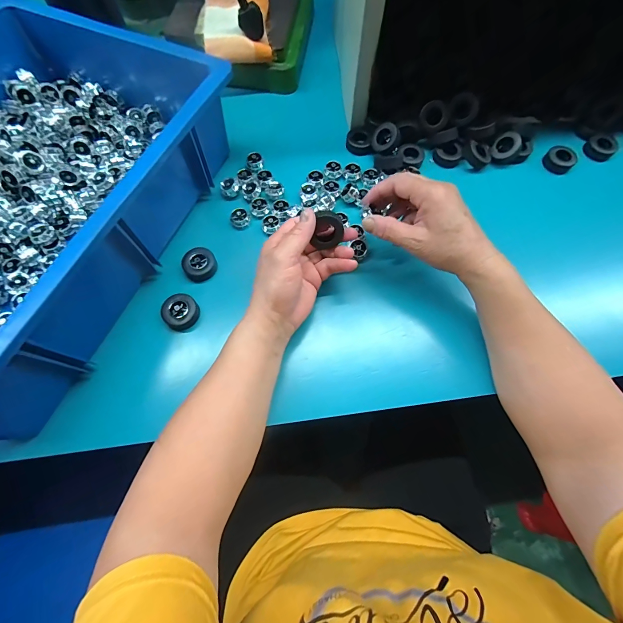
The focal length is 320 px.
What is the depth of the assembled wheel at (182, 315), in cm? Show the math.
Opposite edges: (160, 312), (199, 312)
Actual size: about 4.3 cm
Apparent size = 199 - 160 = 39 px
Distance from the camera = focal length * actual size / apparent size = 320 * 4.3 / 39 = 35.3 cm
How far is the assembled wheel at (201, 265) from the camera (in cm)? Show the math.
Opposite edges: (181, 264), (217, 264)
Actual size: about 4.2 cm
Apparent size = 217 - 181 = 36 px
Distance from the camera = focal length * actual size / apparent size = 320 * 4.2 / 36 = 37.3 cm
